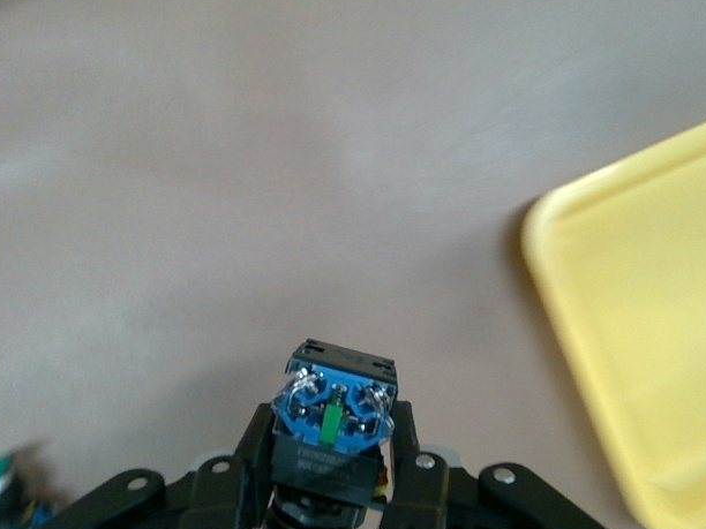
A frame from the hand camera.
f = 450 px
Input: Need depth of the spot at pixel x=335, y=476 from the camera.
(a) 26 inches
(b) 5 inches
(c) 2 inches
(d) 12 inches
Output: b
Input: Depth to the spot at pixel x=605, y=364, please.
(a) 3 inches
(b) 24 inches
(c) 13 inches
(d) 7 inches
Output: c
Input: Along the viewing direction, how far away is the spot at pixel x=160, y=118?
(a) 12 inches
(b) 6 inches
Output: a
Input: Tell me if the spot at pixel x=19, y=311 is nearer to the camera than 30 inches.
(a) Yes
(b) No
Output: a
